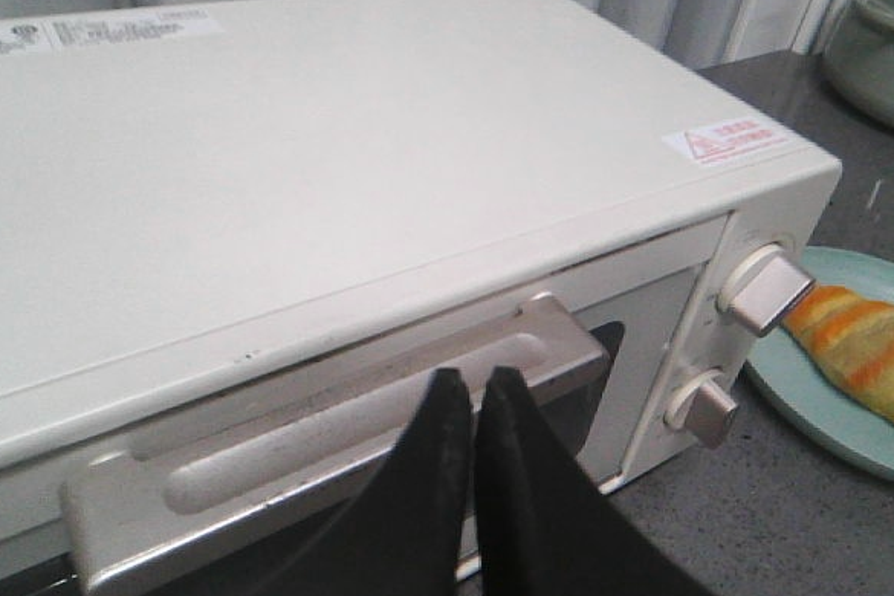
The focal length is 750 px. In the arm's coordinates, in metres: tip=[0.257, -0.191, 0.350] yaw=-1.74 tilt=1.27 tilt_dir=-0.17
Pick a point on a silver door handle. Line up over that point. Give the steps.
Silver door handle: at (343, 448)
Where the gripper would land: (467, 555)
Offset right in the picture ≈ -0.029 m
Offset up in the picture ≈ 0.033 m
Picture right, in the arm's axes = (cos(yaw), sin(yaw)) = (cos(-1.74), sin(-1.74)) = (-0.168, -0.986)
Picture up, in the arm's axes = (-sin(yaw), cos(yaw)) = (0.986, -0.168)
Move = offset right × picture right + offset up × picture up = -0.029 × (-0.168, -0.986) + 0.033 × (0.986, -0.168) = (0.037, 0.023) m
New position = tip + move = (0.257, -0.191) + (0.037, 0.023) = (0.294, -0.168) m
Length of the move = √(0.037² + 0.023²) = 0.044 m
Already lined up (within 0.02 m)? 0.044 ≥ 0.02, so no
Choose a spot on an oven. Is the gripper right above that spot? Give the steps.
Oven: at (295, 165)
Where the gripper would land: (467, 555)
Offset right in the picture ≈ -0.055 m
Offset up in the picture ≈ 0.125 m
Picture right, in the arm's axes = (cos(yaw), sin(yaw)) = (cos(-1.74), sin(-1.74)) = (-0.168, -0.986)
Picture up, in the arm's axes = (-sin(yaw), cos(yaw)) = (0.986, -0.168)
Move = offset right × picture right + offset up × picture up = -0.055 × (-0.168, -0.986) + 0.125 × (0.986, -0.168) = (0.132, 0.033) m
New position = tip + move = (0.257, -0.191) + (0.132, 0.033) = (0.389, -0.158) m
Length of the move = √(0.132² + 0.033²) = 0.136 m
Lined up (within 0.02 m)? 0.136 ≥ 0.02, so no
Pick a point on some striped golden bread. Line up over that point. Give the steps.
Striped golden bread: at (887, 355)
Where the gripper would land: (467, 555)
Offset right in the picture ≈ 0.248 m
Offset up in the picture ≈ 0.226 m
Picture right, in the arm's axes = (cos(yaw), sin(yaw)) = (cos(-1.74), sin(-1.74)) = (-0.168, -0.986)
Picture up, in the arm's axes = (-sin(yaw), cos(yaw)) = (0.986, -0.168)
Move = offset right × picture right + offset up × picture up = 0.248 × (-0.168, -0.986) + 0.226 × (0.986, -0.168) = (0.181, -0.282) m
New position = tip + move = (0.257, -0.191) + (0.181, -0.282) = (0.438, -0.473) m
Length of the move = √(0.181² + (-0.282)²) = 0.335 m
Already lined up (within 0.02 m)? 0.335 ≥ 0.02, so no
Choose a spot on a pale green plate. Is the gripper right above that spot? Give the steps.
Pale green plate: at (815, 401)
Where the gripper would land: (467, 555)
Offset right in the picture ≈ 0.210 m
Offset up in the picture ≈ 0.212 m
Picture right, in the arm's axes = (cos(yaw), sin(yaw)) = (cos(-1.74), sin(-1.74)) = (-0.168, -0.986)
Picture up, in the arm's axes = (-sin(yaw), cos(yaw)) = (0.986, -0.168)
Move = offset right × picture right + offset up × picture up = 0.210 × (-0.168, -0.986) + 0.212 × (0.986, -0.168) = (0.174, -0.243) m
New position = tip + move = (0.257, -0.191) + (0.174, -0.243) = (0.431, -0.434) m
Length of the move = √(0.174² + (-0.243)²) = 0.299 m
Lined up (within 0.02 m)? 0.299 ≥ 0.02, so no
